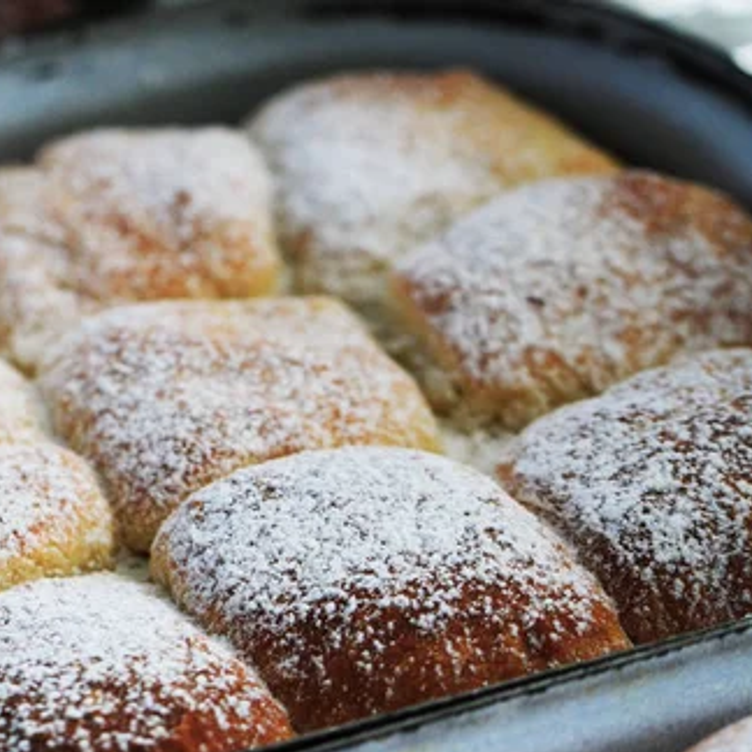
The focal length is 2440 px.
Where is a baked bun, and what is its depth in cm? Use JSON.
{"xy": [379, 583], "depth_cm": 41.6}
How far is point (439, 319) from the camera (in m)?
0.49
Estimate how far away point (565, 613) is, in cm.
41.7
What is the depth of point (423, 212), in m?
0.53
